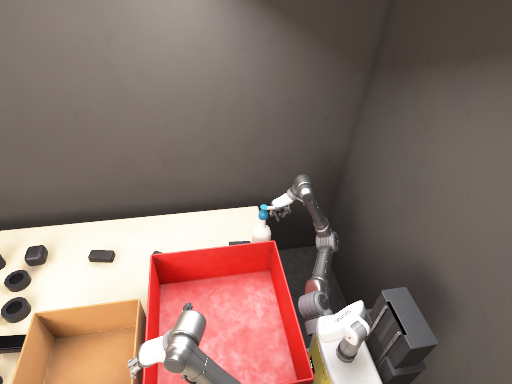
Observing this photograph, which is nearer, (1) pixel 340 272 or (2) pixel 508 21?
(2) pixel 508 21

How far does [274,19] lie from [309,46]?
0.214m

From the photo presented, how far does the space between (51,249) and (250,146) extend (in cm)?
113.2

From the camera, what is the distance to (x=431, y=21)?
126.5 cm

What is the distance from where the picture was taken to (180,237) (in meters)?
1.702

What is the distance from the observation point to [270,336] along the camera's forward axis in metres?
1.337

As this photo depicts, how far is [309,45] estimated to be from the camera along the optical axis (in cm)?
156.5

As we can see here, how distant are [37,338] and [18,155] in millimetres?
960

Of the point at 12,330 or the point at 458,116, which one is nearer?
the point at 458,116

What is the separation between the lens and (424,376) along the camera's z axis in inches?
59.06

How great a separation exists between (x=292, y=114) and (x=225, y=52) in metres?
0.490

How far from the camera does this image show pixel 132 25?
1.376 m

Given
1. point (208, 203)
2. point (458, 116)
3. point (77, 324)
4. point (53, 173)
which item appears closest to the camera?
point (458, 116)

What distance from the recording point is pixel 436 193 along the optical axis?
1320 millimetres

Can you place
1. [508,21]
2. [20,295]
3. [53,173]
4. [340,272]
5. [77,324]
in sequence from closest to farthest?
[508,21]
[77,324]
[20,295]
[53,173]
[340,272]

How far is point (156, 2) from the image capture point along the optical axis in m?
1.337

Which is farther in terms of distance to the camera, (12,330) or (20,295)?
(20,295)

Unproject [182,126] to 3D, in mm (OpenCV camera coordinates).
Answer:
(-381, -340, 1729)

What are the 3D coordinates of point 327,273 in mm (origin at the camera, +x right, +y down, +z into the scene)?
(327, 372, 1522)

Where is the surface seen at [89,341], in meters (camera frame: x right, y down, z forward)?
(-0.644, 0.578, 1.290)

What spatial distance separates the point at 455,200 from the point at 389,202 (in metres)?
0.437

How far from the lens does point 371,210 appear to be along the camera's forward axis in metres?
1.838

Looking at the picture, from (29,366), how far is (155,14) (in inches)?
53.95
